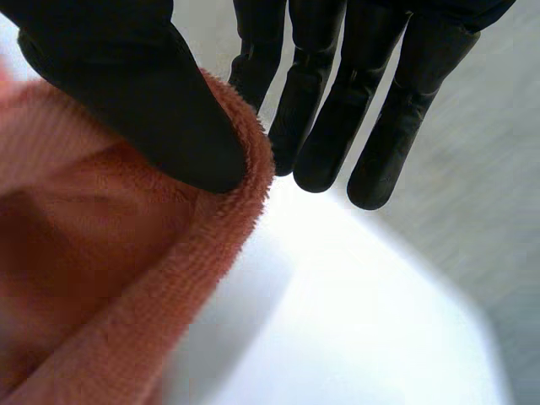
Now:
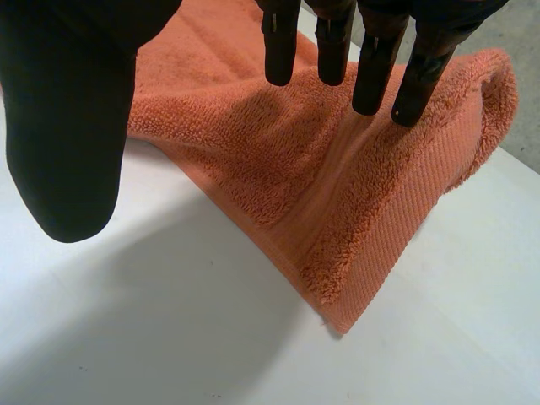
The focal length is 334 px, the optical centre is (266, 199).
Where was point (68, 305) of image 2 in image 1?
out of view
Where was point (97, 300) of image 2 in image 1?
out of view
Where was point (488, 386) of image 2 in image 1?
out of view
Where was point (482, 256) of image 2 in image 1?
[294, 390]
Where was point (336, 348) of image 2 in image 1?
out of view
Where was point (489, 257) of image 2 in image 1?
[304, 389]
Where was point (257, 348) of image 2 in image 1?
out of view
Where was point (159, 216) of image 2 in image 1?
out of view
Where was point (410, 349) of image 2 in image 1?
out of view
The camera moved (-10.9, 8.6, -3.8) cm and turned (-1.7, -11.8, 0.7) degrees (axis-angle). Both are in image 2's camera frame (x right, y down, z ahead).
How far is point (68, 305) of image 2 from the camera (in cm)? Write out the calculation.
In image 1: out of view, so can't triangulate
Estimated depth ≈ 13.1 cm
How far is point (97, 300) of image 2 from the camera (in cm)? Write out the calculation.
In image 1: out of view, so can't triangulate
Estimated depth ≈ 13.6 cm
